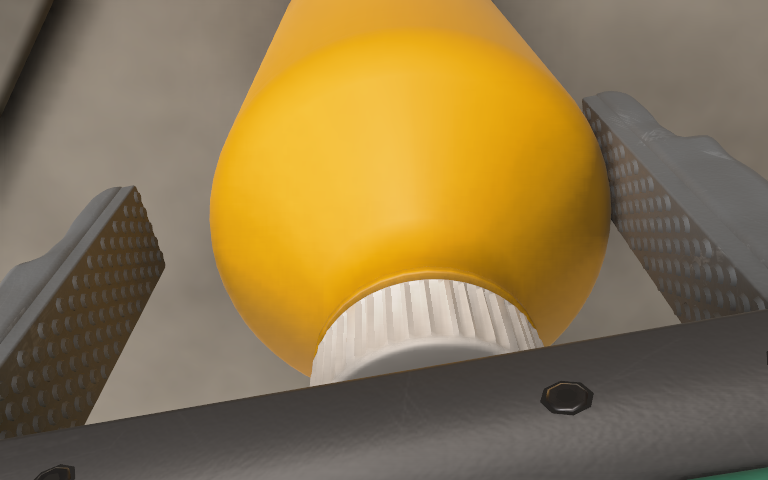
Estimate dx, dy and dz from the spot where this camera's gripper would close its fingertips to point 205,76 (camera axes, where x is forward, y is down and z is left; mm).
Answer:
(116, -53, 68)

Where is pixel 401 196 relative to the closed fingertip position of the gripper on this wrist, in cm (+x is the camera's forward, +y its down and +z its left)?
(-5.5, 0.6, -0.8)

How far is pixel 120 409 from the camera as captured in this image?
1.245 ft

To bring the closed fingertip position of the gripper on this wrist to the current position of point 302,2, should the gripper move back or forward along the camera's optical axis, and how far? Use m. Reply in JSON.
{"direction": "forward", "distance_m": 0.037}

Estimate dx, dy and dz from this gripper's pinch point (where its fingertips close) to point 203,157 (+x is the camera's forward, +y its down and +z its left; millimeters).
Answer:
(132, -22, 73)

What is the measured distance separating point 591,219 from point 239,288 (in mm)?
75

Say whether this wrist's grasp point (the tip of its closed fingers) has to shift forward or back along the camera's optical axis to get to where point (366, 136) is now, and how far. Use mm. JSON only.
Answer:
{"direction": "back", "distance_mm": 51}

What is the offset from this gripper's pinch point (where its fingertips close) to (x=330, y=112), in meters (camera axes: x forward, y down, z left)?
(-0.048, -0.010, 0.005)

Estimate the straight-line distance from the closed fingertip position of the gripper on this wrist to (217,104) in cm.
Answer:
14.4

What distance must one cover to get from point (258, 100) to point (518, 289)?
0.209 feet

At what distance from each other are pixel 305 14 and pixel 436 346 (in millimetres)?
125

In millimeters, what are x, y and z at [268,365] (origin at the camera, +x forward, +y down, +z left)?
(370, 63, 58)

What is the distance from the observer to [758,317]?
73 millimetres

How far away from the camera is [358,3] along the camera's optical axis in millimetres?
174

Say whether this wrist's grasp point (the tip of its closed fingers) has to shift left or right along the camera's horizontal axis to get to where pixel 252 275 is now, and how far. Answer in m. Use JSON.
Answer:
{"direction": "left", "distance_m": 0.022}

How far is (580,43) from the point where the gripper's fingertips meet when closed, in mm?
158

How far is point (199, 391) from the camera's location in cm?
37.6

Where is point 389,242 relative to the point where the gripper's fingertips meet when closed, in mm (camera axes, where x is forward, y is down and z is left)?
(-58, 14, -6)

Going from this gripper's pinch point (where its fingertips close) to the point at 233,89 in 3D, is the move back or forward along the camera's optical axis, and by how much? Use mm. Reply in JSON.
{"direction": "forward", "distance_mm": 119}

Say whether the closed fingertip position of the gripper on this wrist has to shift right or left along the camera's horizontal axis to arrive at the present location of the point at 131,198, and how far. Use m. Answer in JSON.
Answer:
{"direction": "left", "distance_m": 0.056}
